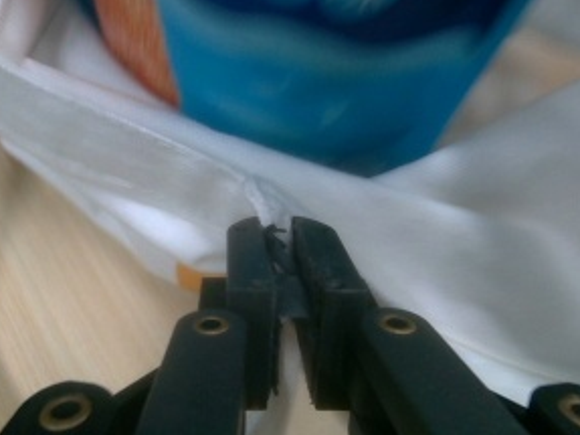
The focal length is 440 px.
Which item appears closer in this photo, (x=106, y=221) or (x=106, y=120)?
(x=106, y=120)

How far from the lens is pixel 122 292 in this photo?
0.16 meters

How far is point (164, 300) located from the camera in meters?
0.16

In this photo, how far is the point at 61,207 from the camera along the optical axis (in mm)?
167

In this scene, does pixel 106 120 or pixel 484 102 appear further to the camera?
pixel 484 102

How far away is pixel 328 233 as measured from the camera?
9.7cm

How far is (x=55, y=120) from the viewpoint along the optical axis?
133mm

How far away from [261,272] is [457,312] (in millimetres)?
79

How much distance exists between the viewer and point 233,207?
0.429ft

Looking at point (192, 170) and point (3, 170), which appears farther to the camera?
point (3, 170)

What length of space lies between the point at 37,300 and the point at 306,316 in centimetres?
12.0

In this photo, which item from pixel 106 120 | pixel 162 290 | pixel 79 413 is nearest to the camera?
pixel 79 413

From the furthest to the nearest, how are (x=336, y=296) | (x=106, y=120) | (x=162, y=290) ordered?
(x=162, y=290) > (x=106, y=120) > (x=336, y=296)

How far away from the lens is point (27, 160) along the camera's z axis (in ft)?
0.52

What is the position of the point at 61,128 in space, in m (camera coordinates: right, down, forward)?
(-0.074, -0.029, 0.134)

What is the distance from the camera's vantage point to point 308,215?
0.13 metres

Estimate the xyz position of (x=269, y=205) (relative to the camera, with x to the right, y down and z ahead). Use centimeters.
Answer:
(-0.6, -0.3, 11.7)

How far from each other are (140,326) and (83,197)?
5.3 centimetres

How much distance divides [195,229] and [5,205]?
8.6 cm

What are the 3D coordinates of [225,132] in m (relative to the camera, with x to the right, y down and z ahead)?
(-0.022, -0.029, 0.149)

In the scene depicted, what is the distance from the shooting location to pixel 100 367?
14.6 centimetres

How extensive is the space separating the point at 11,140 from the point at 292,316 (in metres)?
0.14

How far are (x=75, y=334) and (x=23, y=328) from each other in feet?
0.06
